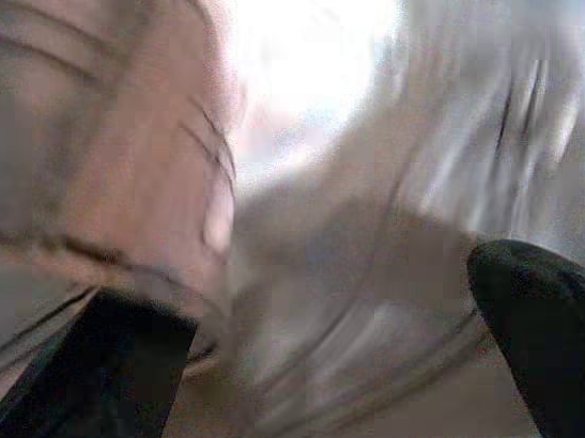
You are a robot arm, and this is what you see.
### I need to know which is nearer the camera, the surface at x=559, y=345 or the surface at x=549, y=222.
the surface at x=559, y=345

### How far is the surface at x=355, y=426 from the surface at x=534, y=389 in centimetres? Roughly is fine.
roughly 4 cm

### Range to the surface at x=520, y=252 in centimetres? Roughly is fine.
roughly 9 cm

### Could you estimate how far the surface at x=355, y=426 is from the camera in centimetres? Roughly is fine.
roughly 9 cm

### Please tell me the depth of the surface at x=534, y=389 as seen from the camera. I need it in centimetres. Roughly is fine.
roughly 8 cm

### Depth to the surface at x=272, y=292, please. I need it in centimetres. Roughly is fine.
roughly 10 cm

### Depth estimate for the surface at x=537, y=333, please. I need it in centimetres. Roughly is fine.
roughly 7 cm

